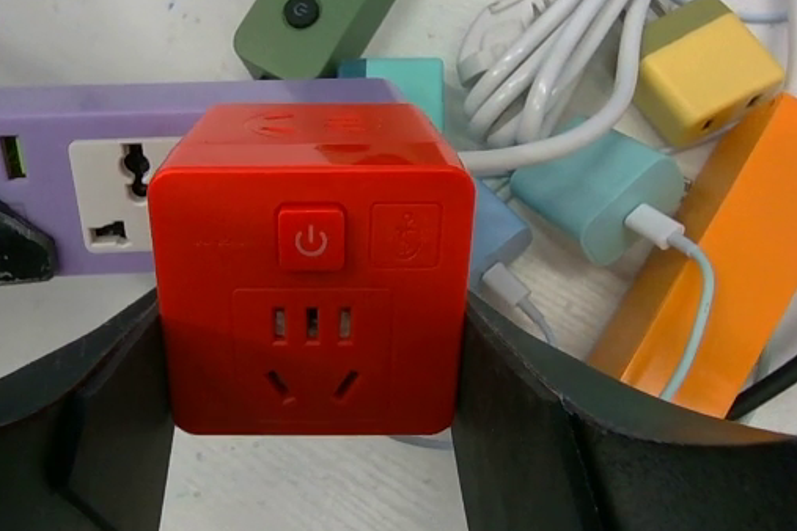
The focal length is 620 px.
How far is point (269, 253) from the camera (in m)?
0.11
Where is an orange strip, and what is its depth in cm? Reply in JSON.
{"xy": [717, 263], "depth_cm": 19.1}
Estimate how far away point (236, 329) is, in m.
0.12
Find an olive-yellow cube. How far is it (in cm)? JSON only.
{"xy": [711, 76], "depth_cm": 22.8}
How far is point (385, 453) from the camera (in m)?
0.25
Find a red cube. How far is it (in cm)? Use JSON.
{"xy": [310, 294], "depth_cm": 11.4}
